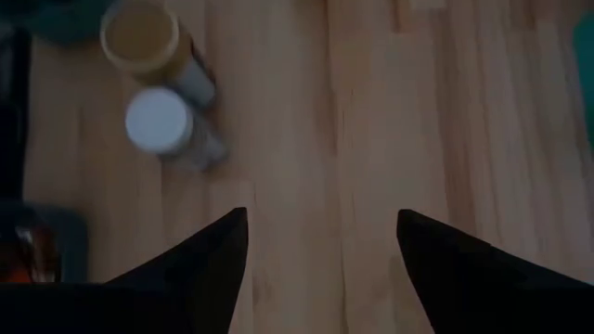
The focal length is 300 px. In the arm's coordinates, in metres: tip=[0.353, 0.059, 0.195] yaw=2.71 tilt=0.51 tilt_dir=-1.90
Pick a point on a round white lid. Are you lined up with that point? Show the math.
Round white lid: pixel (160, 121)
Where the gripper would land: (320, 216)
Gap right in the picture ≈ -0.113 m
Gap up in the picture ≈ 0.067 m
Picture right, in the arm's axes = (cos(yaw), sin(yaw)) = (cos(2.71), sin(2.71)) = (-0.908, 0.418)
Picture up, in the arm's axes = (-sin(yaw), cos(yaw)) = (-0.418, -0.908)
Move = gap right * picture right + gap up * picture up = -0.113 * (-0.908, 0.418) + 0.067 * (-0.418, -0.908) = (0.075, -0.108) m
New position = tip + move = (0.353, 0.059) + (0.075, -0.108) = (0.428, -0.049) m
Length of the move = sqrt(0.075^2 + (-0.108)^2) = 0.131 m
Lined up (within 0.02 m)? 0.131 >= 0.02, so no
